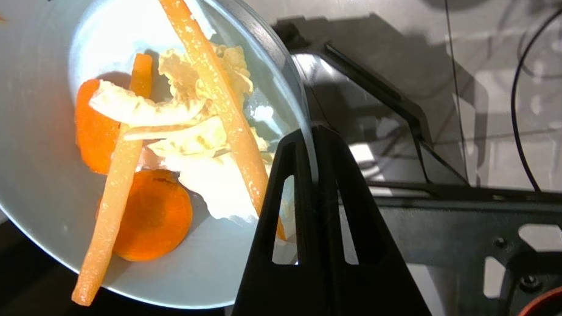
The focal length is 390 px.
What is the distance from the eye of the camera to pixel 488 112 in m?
0.72

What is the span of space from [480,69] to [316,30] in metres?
0.30

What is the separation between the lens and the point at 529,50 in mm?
648

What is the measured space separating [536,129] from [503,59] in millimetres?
146

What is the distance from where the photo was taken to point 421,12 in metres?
0.68

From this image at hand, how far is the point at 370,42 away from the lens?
728mm

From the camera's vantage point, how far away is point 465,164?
0.78m

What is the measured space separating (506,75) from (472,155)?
0.17 metres

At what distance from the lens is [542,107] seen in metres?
0.68

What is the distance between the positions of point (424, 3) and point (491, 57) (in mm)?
149

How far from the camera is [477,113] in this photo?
0.73m

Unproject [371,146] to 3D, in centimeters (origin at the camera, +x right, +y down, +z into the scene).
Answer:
(13.4, -1.7, 58.0)

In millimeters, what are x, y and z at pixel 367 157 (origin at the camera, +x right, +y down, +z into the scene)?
(129, 0, 585)

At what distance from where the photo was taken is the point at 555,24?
619 millimetres

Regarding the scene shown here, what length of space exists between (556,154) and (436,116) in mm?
222

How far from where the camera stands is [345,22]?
726mm

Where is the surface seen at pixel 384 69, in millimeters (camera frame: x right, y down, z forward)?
(197, -168, 743)

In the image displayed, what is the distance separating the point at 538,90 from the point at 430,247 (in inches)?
22.49
